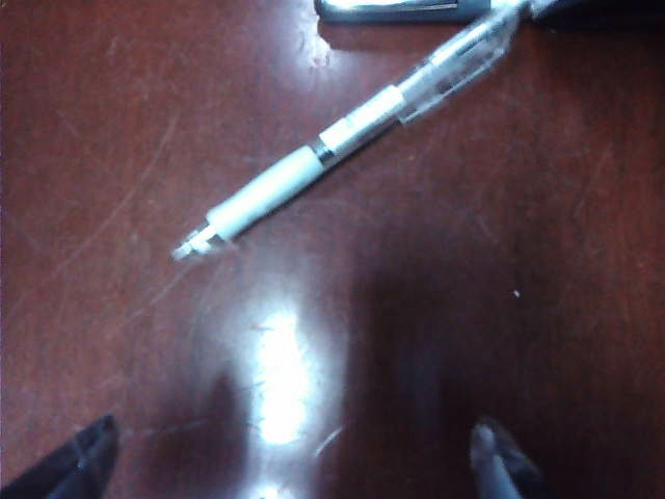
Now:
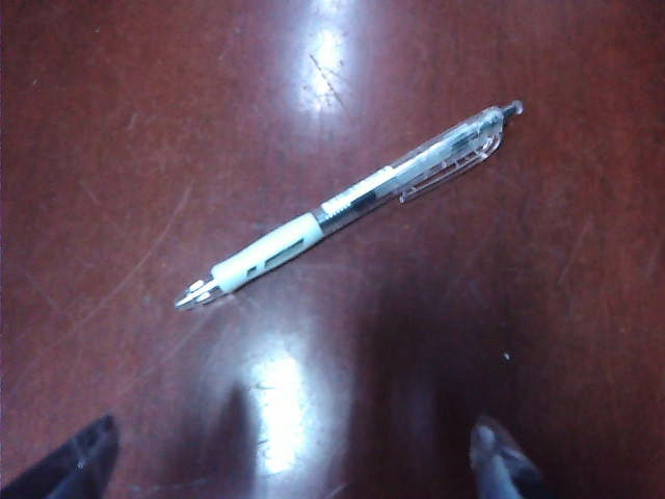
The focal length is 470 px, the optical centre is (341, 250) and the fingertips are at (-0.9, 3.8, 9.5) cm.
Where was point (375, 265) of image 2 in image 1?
[377, 200]
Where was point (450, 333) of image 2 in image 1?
[456, 270]
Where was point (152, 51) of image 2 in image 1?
out of view
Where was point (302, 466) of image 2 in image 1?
[302, 407]
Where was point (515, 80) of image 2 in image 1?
out of view
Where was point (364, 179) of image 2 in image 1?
[364, 103]
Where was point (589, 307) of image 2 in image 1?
[606, 241]
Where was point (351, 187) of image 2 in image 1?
[351, 113]
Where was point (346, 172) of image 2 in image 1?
[345, 98]
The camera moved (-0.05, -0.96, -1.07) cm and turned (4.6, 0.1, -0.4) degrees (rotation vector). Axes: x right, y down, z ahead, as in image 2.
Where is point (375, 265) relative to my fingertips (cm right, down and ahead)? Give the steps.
In image 1: (377, 200)
Lens distortion: small
Without the rotation = (377, 200) rotated by (-4.6, -0.1, 0.4) degrees = (376, 238)
Parallax in y = 238 - 265 = -27 px
Pixels from centre = 238 - 250 = -12 px
Depth = (focal length × move down - pixels from centre × move ahead) / parallax = (470 × (-0.96) - (-12) × (-1.07)) / (-27) = (-451.2 - 12.84) / (-27) = -464.04 / (-27) = 17.2 cm
Right of the camera = (x - centre x) × depth / focal length = (375 - 341) × 17.2 / 470 = 1.2 cm
Down from the camera = (y - centre y) × depth / focal length = (265 - 250) × 17.2 / 470 = 0.5 cm
From the fingertips = (right, down, depth) - fingertips = (1.2, 0.5, 17.2) - (-0.9, 3.8, 9.5) = (2.1, -3.3, 7.7) cm
Between the fingers? no
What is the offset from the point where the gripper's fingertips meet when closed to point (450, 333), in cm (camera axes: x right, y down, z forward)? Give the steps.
In image 1: (456, 270)
Lens distortion: small
Without the rotation = (456, 270) rotated by (-4.6, -0.1, 0.4) degrees = (456, 309)
Parallax in y = 309 - 333 = -24 px
Pixels from centre = 309 - 250 = 59 px
Depth = (focal length × move down - pixels from centre × move ahead) / parallax = (470 × (-0.96) - 59 × (-1.07)) / (-24) = (-451.2 - (-63.13)) / (-24) = -388.07 / (-24) = 16.2 cm
Right of the camera = (x - centre x) × depth / focal length = (450 - 341) × 16.2 / 470 = 3.8 cm
Down from the camera = (y - centre y) × depth / focal length = (333 - 250) × 16.2 / 470 = 2.9 cm
From the fingertips = (right, down, depth) - fingertips = (3.8, 2.9, 16.2) - (-0.9, 3.8, 9.5) = (4.7, -0.9, 6.7) cm
Between the fingers? no
